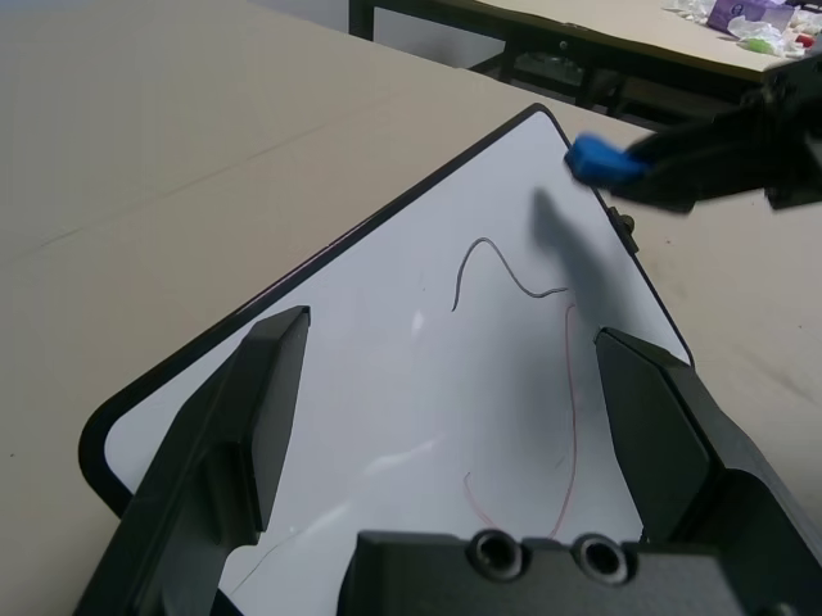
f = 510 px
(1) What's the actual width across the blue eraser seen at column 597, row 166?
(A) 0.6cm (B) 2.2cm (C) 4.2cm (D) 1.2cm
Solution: B
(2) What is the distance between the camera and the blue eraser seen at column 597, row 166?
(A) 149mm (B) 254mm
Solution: B
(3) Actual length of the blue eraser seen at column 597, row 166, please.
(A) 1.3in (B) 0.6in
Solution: A
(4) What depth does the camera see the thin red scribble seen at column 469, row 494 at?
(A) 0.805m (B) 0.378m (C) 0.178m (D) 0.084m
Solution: C
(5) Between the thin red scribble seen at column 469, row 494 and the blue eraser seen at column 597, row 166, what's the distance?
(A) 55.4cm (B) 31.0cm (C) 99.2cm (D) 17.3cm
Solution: D
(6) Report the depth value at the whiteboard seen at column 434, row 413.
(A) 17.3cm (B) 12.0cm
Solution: A
